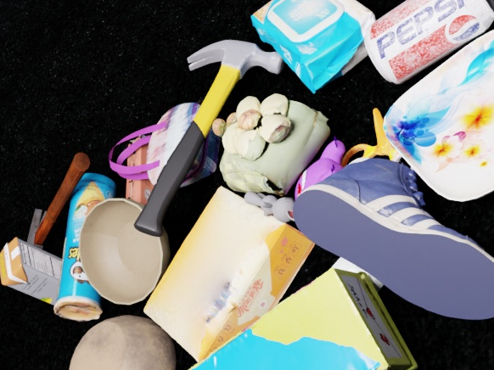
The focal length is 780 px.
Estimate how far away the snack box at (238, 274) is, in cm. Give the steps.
Opposite edges: (271, 216), (185, 350)
Actual span across the line of sight ≈ 19.8 cm
Span in the image = sqrt((271 - 185)^2 + (350 - 216)^2) = 159 px
Distance = focal length * actual span / span in the image = 780 * 19.8 / 159 = 97.1 cm
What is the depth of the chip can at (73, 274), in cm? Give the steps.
Opposite edges: (98, 173), (75, 321)
Actual span across the line of sight ≈ 23.2 cm
Span in the image = sqrt((98 - 75)^2 + (321 - 173)^2) = 150 px
Distance = focal length * actual span / span in the image = 780 * 23.2 / 150 = 120.6 cm
